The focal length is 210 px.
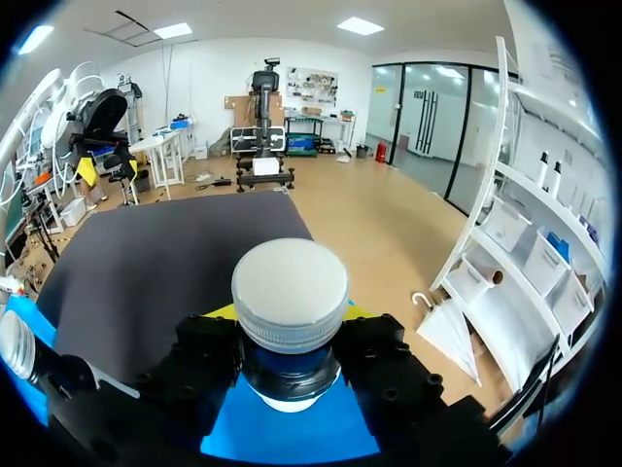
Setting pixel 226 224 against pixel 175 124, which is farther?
pixel 175 124

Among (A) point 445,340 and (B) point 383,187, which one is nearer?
(A) point 445,340

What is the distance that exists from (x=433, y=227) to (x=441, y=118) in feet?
6.31

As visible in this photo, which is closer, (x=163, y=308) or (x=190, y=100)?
(x=163, y=308)

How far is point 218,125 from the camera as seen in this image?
3422 mm

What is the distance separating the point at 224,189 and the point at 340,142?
2.85 meters

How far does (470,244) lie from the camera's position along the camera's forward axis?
98.7 cm

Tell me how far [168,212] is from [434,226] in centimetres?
244.0

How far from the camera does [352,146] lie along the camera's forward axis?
4.32 metres

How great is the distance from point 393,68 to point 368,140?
1854mm

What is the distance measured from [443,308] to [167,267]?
1.33m

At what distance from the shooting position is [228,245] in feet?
1.24

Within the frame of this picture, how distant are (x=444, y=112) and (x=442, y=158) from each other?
0.77 metres

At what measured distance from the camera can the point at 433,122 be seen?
2.52 metres

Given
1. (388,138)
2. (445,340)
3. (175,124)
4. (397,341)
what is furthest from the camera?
(388,138)

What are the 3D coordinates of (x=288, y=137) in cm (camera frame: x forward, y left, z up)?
(350.5, 20.9, 164.4)

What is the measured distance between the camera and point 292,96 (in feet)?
11.57

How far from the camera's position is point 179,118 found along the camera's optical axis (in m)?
2.65

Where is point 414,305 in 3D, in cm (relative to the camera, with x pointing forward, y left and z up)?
(115.2, -76.9, -52.4)

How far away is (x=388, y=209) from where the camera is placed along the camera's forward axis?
2.21m

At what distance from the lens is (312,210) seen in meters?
2.07

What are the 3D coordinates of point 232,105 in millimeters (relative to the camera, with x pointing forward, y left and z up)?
(3143, 1222, 2235)

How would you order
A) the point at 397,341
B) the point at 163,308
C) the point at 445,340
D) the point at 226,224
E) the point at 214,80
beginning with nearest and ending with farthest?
the point at 397,341 → the point at 163,308 → the point at 226,224 → the point at 445,340 → the point at 214,80
